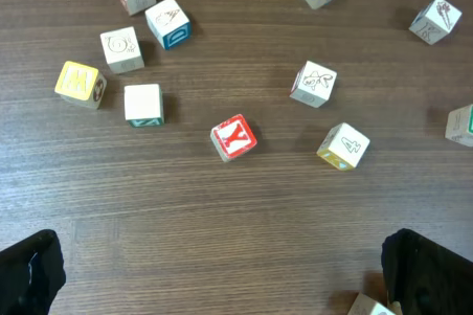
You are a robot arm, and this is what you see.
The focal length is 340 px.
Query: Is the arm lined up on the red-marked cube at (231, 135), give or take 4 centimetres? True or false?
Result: False.
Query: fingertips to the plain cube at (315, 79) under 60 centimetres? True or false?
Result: True.
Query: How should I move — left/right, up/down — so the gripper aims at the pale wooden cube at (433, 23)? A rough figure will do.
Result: Right 21 centimetres; up 2 centimetres.
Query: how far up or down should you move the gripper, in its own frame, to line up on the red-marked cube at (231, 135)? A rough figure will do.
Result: Down 6 centimetres.
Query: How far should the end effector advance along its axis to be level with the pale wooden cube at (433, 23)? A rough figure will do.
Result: Approx. 28 centimetres.
